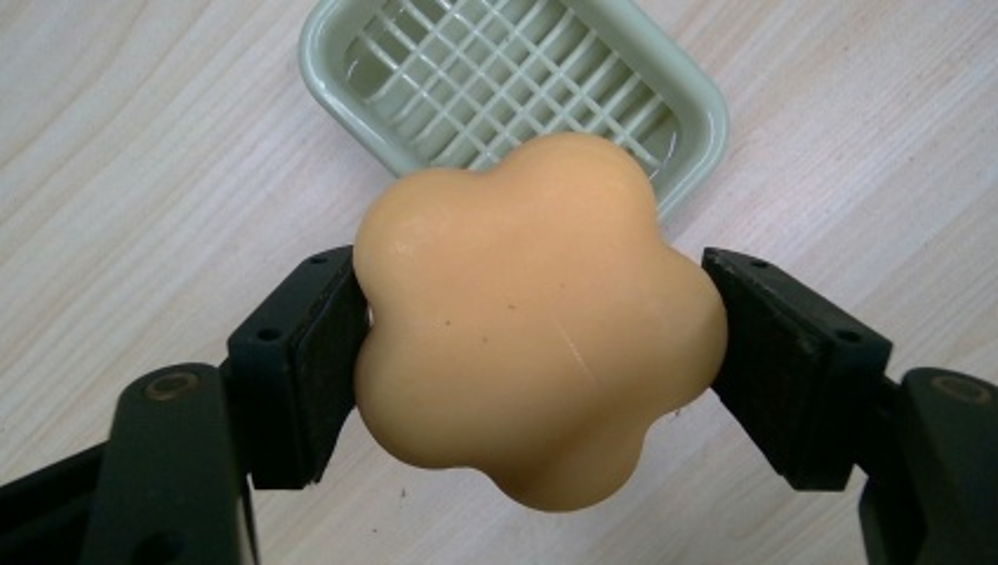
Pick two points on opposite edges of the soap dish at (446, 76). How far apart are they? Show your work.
Physical size ~ 13.2 cm
Edge pixels: (298, 53), (726, 121)
Size in pixels = sqrt((726 - 298)**2 + (121 - 53)**2) = 433 px
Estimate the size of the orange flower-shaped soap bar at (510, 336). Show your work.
Physical size ~ 6.2 cm
Edge pixels: (356, 381), (706, 280)
Size in pixels = sqrt((706 - 356)**2 + (381 - 280)**2) = 364 px
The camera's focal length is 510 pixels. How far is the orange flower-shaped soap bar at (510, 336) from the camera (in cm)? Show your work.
Distance = focal length * physical size / size in pixels = 510 * 6.2 / 364 = 8.7 cm
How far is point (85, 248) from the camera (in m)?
0.19
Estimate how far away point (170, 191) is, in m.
0.19
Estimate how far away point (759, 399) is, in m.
0.09
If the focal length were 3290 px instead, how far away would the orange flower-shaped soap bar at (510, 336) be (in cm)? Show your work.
Distance = focal length * physical size / size in pixels = 3290 * 6.2 / 364 = 56.0 cm
